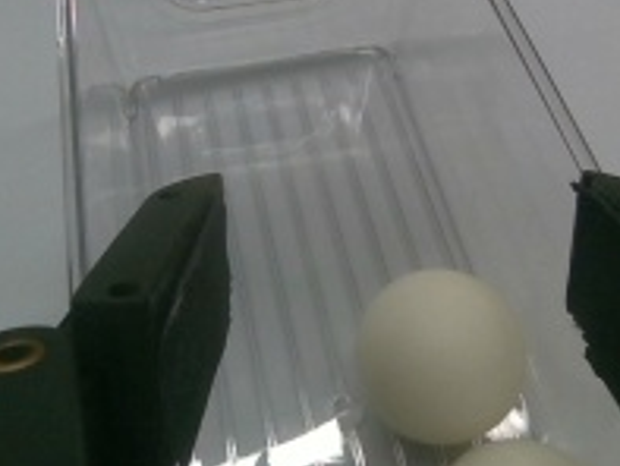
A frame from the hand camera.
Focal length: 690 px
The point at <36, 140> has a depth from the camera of 8.8 inches.
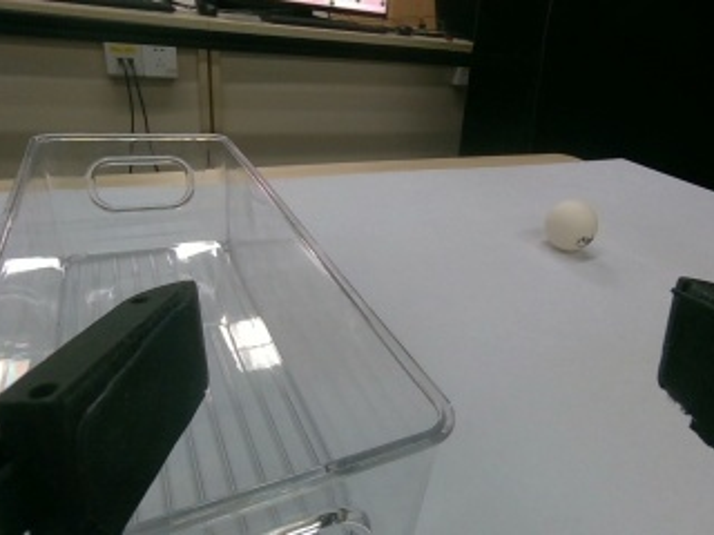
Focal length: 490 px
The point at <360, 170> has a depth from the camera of 22.8 inches.
